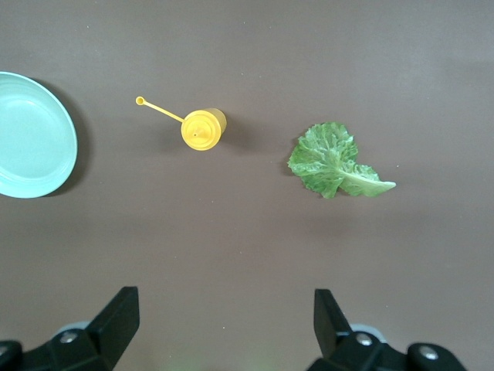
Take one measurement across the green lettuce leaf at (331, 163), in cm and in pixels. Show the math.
Physical size ~ 13.8 cm
Edge pixels: (305, 133), (358, 194)
Size in the image = sqrt((358 - 305)**2 + (194 - 133)**2) = 81 px
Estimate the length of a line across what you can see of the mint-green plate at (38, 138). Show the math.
Physical size ~ 18.2 cm
Edge pixels: (38, 83), (38, 196)
Size in the image = 196 - 83 = 113 px
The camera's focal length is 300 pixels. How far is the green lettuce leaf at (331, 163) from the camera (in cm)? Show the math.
Depth = focal length * physical size / size in the image = 300 * 13.8 / 81 = 51.1 cm
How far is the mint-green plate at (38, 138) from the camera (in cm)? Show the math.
Depth = focal length * physical size / size in the image = 300 * 18.2 / 113 = 48.3 cm
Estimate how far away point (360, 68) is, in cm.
46.8
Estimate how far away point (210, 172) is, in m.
0.51
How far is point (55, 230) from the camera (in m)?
0.54
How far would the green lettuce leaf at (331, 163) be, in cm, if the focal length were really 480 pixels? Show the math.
Depth = focal length * physical size / size in the image = 480 * 13.8 / 81 = 81.8 cm
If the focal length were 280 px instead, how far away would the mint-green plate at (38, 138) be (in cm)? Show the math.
Depth = focal length * physical size / size in the image = 280 * 18.2 / 113 = 45.1 cm
